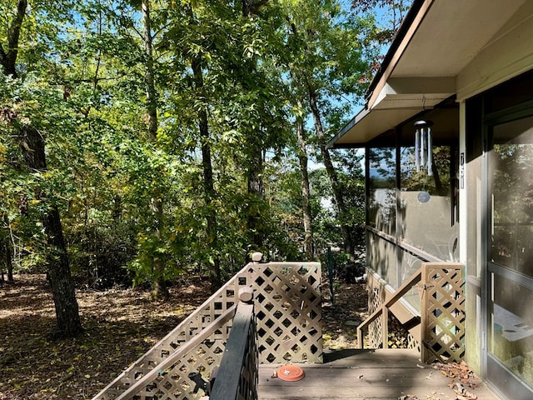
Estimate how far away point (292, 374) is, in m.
3.174
